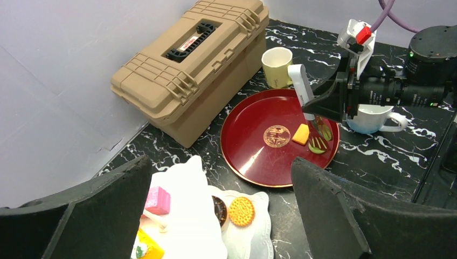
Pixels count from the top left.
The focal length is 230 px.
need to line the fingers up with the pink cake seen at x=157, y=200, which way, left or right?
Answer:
Left
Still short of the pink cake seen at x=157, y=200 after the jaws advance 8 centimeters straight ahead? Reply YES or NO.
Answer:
NO
